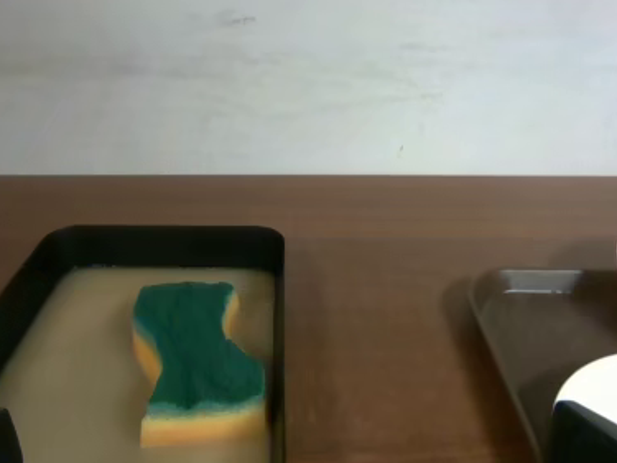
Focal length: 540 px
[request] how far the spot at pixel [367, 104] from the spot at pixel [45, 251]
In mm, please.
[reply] 369
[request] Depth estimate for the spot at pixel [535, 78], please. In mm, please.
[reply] 595
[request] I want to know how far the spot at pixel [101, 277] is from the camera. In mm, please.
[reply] 420
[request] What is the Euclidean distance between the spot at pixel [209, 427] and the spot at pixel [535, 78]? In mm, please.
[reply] 514
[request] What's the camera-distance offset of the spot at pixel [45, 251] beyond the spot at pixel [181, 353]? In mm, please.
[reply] 87
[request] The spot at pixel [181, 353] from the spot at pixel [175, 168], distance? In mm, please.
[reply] 361
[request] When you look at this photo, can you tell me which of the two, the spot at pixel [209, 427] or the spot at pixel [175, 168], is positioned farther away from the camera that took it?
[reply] spot at pixel [175, 168]
